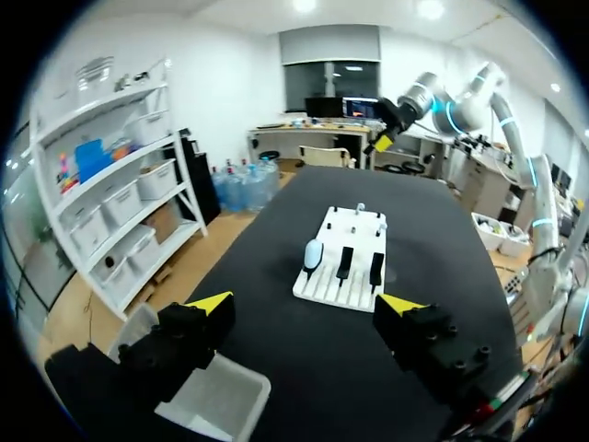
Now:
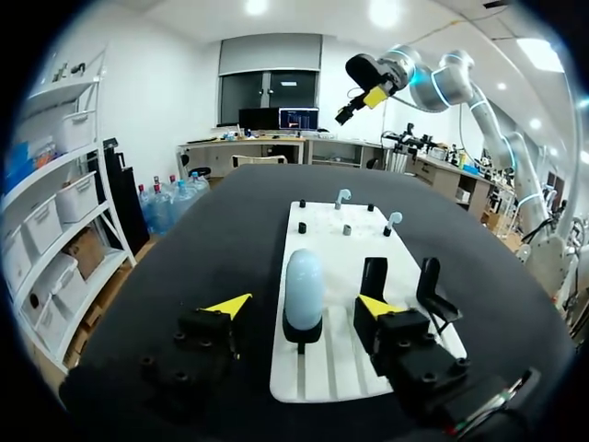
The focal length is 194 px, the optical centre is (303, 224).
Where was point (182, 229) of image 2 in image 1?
[263, 219]
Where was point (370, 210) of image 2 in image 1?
[378, 217]
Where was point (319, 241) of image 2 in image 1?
[336, 235]
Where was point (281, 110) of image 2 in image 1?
[345, 100]
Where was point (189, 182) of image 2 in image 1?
[259, 166]
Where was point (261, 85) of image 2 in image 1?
[324, 74]
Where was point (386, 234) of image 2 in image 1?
[377, 235]
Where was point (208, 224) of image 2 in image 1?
[278, 217]
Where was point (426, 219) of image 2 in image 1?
[421, 228]
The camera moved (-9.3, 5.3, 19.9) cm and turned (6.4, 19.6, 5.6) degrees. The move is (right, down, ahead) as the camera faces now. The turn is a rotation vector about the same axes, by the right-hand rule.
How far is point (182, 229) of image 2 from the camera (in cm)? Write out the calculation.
Same point in image 1: (263, 219)
Lens distortion: too large to triangulate
Depth ≈ 25.7 cm
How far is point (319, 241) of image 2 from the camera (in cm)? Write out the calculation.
Same point in image 1: (336, 235)
Lens distortion: small
Corrected for the turn = (336, 235) rotated by (-6.4, -19.6, -5.6) degrees = (271, 257)
Shift in x = 271 - 319 = -48 px
Pixels from centre = 271 - 303 = -32 px
Depth = (focal length * move right - pixels from centre * move ahead) / shift = (194 * (-9.3) - (-32) * 19.9) / (-48) = (-1804.2 - (-636.8)) / (-48) = -1167.4 / (-48) = 24.3 cm
